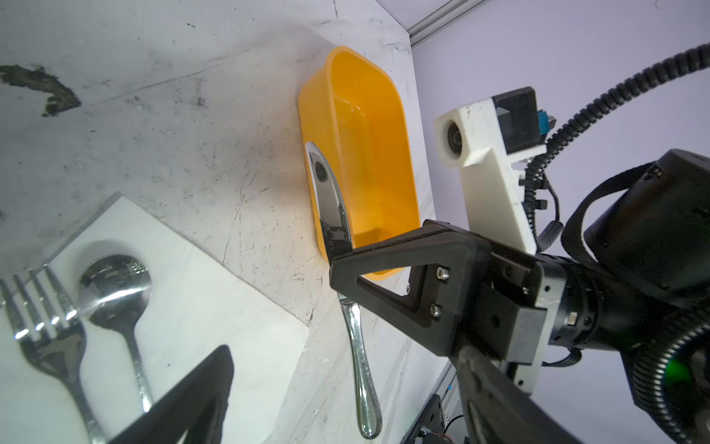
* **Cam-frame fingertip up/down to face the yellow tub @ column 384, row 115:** up
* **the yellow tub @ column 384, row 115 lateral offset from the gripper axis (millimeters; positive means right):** 58
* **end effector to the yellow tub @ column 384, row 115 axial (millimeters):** 340
